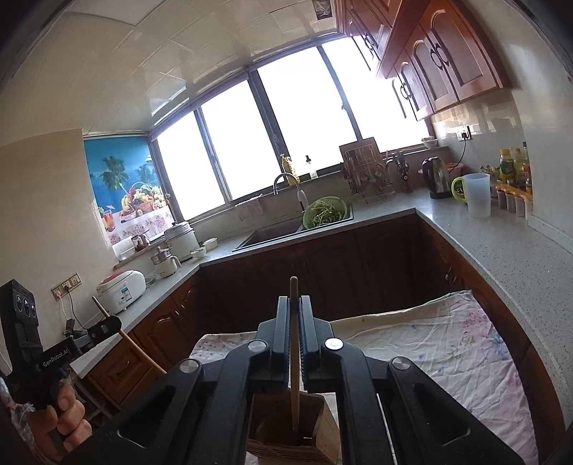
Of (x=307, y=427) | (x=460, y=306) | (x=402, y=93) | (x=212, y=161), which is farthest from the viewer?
(x=212, y=161)

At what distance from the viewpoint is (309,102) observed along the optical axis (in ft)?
5.23

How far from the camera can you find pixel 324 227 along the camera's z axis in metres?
1.25

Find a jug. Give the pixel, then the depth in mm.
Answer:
(478,194), 610 mm

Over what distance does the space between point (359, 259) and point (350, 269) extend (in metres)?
0.08

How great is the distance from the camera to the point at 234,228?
1952 millimetres

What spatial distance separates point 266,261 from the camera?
1.34 m

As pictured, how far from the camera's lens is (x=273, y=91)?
161.7cm

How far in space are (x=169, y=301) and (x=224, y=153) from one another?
4.801ft

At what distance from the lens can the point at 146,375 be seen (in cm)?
83.2

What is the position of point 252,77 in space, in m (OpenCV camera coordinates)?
(-0.357, -1.554, 1.574)

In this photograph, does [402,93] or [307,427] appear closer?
[307,427]

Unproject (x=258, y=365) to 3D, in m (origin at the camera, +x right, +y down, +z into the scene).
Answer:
(-0.013, 0.045, 0.074)

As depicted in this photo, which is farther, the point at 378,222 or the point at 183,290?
the point at 183,290

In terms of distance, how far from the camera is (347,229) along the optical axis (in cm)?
115.4

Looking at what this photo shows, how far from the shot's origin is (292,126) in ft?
5.59

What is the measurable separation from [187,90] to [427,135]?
223.0cm

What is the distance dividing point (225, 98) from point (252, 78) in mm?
331
